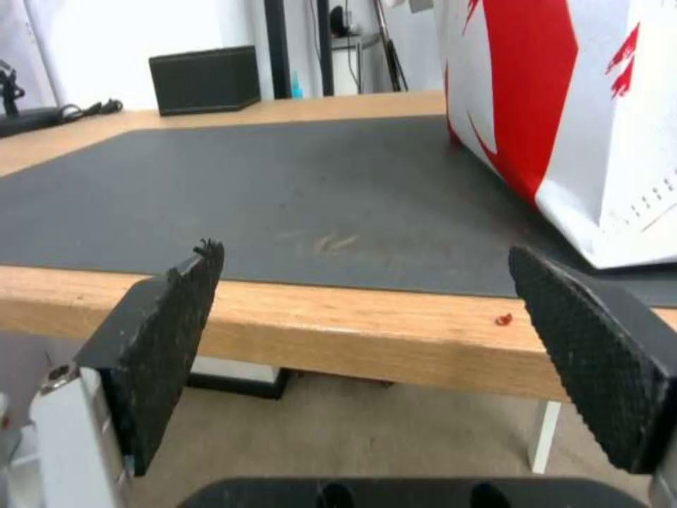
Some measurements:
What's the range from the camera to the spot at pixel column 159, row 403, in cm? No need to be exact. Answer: 8
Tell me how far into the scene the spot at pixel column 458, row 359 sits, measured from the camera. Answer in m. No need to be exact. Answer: 0.18
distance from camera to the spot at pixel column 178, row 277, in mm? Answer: 96
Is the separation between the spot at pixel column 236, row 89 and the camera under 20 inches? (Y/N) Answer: N
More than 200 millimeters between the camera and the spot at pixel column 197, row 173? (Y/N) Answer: Y
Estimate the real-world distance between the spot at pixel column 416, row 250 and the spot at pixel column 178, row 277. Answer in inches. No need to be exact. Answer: 7
